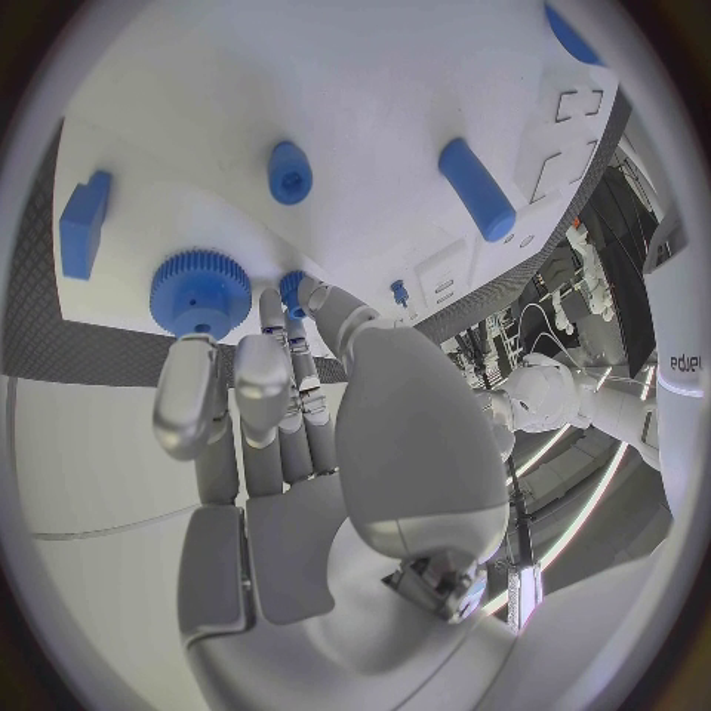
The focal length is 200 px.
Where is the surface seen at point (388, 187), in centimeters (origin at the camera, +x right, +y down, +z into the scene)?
(1.9, -6.3, 8.1)

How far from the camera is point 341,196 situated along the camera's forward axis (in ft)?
0.262

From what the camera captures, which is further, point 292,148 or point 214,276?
point 214,276

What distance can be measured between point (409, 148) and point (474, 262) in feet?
0.575

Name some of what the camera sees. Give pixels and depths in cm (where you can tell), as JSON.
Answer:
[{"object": "blue block", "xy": [83, 222]}, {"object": "blue gear", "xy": [200, 291], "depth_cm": 8.2}, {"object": "cylinder", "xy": [477, 187], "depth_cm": 5.9}, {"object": "board", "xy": [371, 89]}, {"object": "peg", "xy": [289, 174], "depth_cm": 4.7}]

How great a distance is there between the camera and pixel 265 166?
57 mm

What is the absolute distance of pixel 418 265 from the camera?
0.167 metres

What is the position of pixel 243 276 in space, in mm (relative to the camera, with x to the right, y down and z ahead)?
(-59, -36, 101)

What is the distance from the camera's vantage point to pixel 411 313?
0.833 feet

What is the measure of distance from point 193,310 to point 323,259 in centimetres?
7.6

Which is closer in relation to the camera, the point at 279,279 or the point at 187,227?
the point at 187,227

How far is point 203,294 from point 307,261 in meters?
0.062

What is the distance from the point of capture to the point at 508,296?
1.449 feet

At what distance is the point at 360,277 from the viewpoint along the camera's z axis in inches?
5.96

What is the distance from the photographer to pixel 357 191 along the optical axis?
0.080 metres

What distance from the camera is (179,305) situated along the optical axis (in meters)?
0.077

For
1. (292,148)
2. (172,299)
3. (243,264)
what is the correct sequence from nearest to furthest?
(292,148), (172,299), (243,264)

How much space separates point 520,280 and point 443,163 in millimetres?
471
